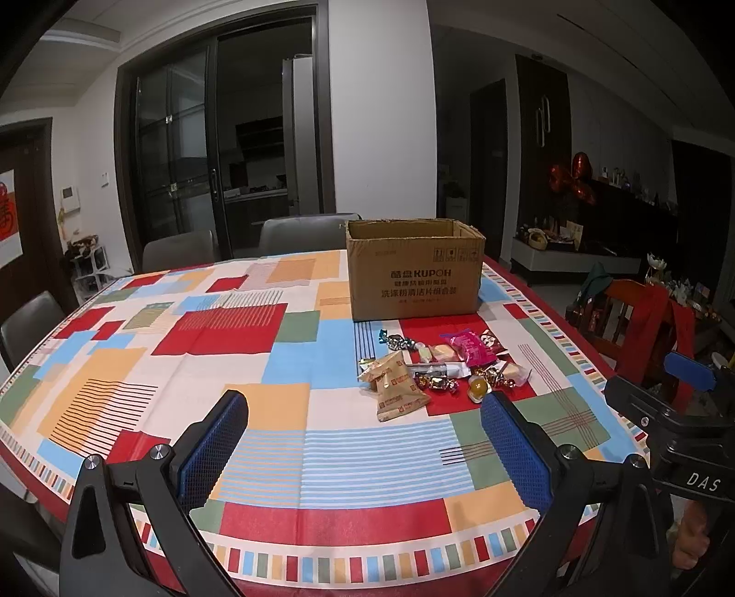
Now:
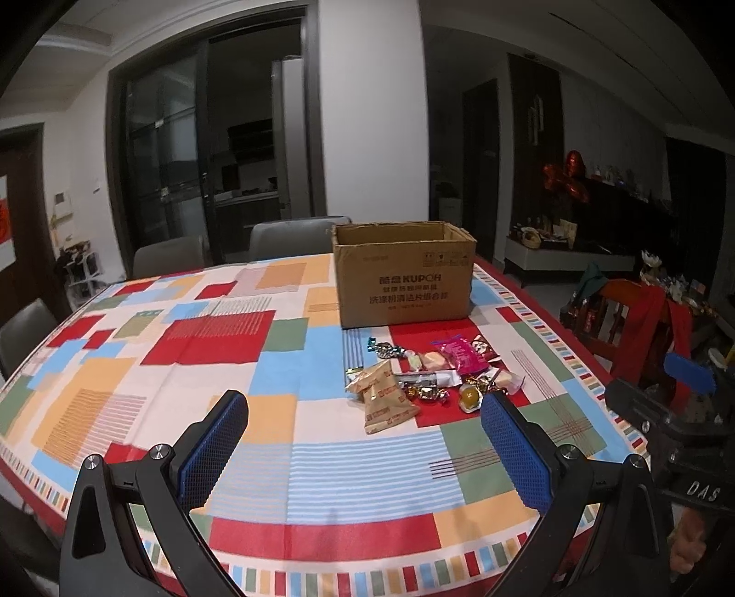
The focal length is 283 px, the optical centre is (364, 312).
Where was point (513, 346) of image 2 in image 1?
[520, 341]
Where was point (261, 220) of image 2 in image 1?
[269, 216]
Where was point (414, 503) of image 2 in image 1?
[425, 488]
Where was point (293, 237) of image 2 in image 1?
[303, 233]
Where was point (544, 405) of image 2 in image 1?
[550, 397]
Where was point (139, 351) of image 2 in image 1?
[150, 341]
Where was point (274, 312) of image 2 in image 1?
[285, 305]
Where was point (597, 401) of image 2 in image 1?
[601, 395]
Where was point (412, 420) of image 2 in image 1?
[423, 409]
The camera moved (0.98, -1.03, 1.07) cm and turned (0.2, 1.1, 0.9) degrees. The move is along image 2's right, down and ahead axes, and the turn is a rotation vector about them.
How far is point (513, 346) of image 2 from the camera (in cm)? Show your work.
In image 1: (520, 341)
Lens distortion: too large to triangulate
Depth: about 41.5 cm
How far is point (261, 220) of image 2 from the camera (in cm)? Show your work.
In image 1: (269, 216)
Lens distortion: too large to triangulate
Depth: about 332.4 cm
